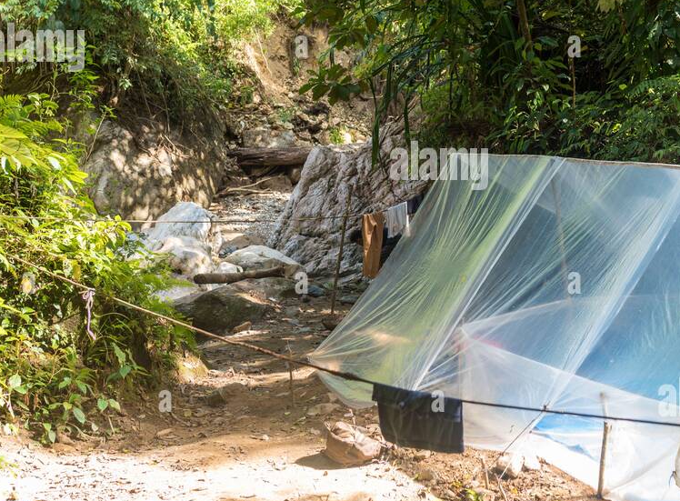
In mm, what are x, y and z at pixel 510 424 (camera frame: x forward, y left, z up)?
(3465, -693, -706)

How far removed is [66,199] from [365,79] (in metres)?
2.88

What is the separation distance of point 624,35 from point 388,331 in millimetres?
2218

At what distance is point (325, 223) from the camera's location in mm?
8003

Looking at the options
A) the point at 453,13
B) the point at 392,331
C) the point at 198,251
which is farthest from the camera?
the point at 198,251

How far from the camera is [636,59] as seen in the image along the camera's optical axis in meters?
4.79

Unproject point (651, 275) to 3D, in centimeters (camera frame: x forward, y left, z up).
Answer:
(323, -121, -10)

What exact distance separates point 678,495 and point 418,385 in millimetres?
1381

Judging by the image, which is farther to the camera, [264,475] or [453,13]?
[453,13]

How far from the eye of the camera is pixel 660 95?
443 centimetres

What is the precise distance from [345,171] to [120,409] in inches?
178

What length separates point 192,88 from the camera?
32.7 feet

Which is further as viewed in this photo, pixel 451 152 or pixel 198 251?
pixel 198 251

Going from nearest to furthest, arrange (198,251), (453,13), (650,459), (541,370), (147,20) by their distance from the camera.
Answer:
(650,459)
(541,370)
(453,13)
(198,251)
(147,20)

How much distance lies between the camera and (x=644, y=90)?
454 centimetres

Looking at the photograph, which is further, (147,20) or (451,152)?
(147,20)

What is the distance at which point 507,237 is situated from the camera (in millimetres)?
4000

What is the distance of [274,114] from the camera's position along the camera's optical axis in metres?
11.5

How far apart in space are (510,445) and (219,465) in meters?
1.17

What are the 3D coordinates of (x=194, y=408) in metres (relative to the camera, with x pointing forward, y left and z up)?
(4.39, 0.71, -0.78)

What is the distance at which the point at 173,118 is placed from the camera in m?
9.91

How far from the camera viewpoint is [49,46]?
862 cm

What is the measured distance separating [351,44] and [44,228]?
2.74 m
